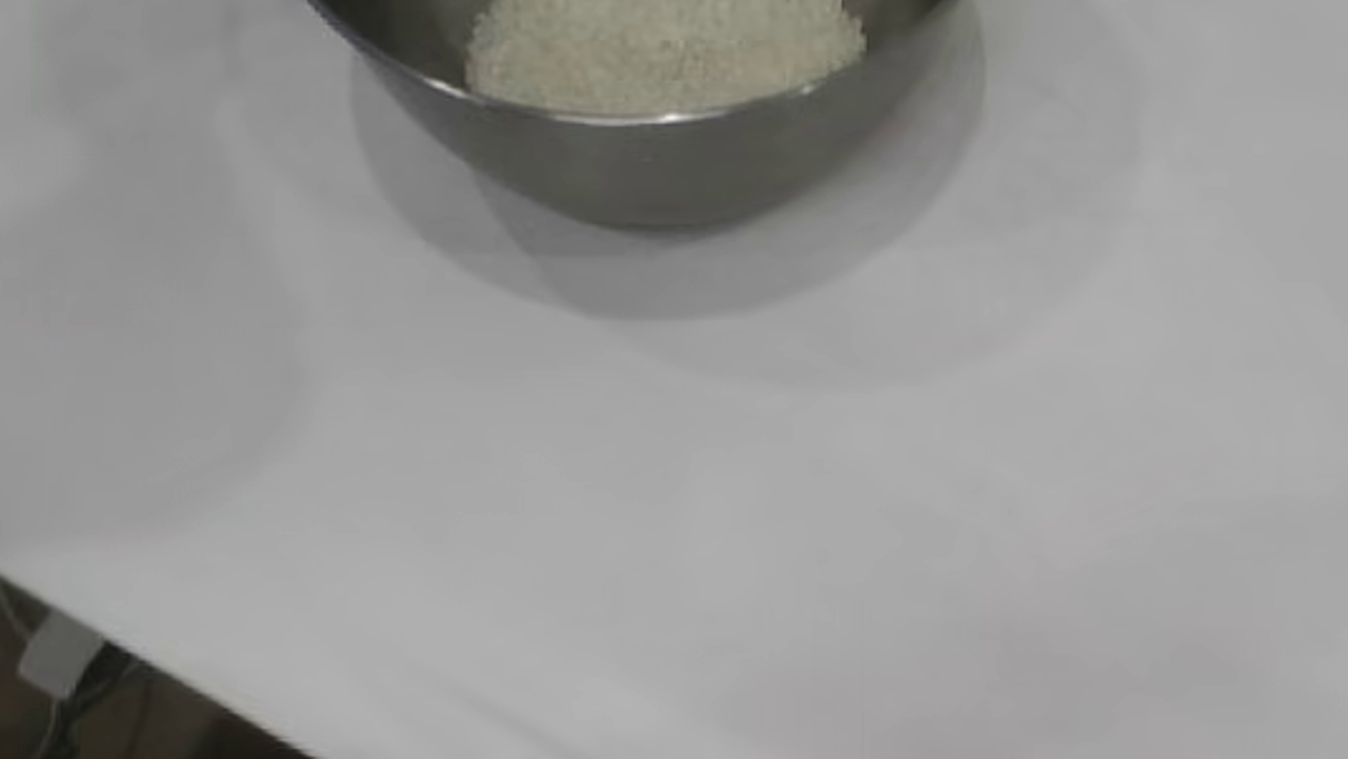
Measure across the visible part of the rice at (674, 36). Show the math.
True span: about 10.8 cm
Edges: (469, 36), (865, 36)
Apparent span = 865 - 469 = 396 px
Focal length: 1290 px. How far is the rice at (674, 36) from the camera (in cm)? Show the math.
Depth = focal length * true span / apparent span = 1290 * 10.8 / 396 = 35.2 cm
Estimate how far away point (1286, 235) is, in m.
0.338
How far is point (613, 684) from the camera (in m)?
0.286
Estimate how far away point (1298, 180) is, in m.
0.346
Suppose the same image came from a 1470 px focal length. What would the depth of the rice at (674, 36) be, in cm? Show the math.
Depth = focal length * true span / apparent span = 1470 * 10.8 / 396 = 40.1 cm
